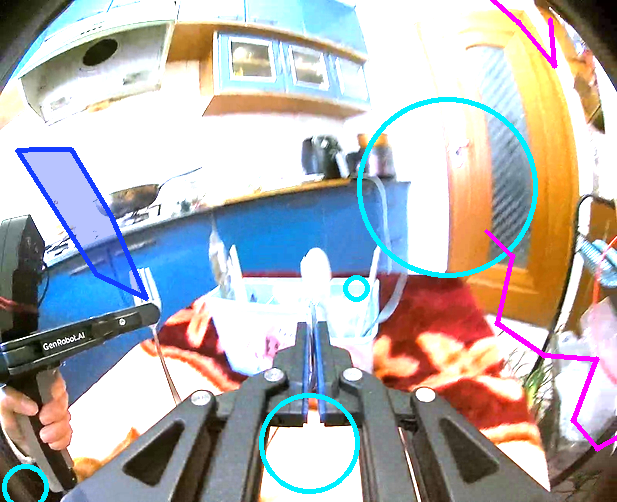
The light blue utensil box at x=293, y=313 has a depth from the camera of 8.6 in.
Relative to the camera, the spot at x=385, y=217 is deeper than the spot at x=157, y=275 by 25.1 in.
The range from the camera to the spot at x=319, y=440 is 7.0 in.
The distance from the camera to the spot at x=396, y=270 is 59.6 in.
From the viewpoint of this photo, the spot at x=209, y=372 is 11.0 in away.
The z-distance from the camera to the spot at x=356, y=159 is 54.0 in.
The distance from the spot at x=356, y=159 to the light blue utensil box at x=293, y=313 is 55.0 in.
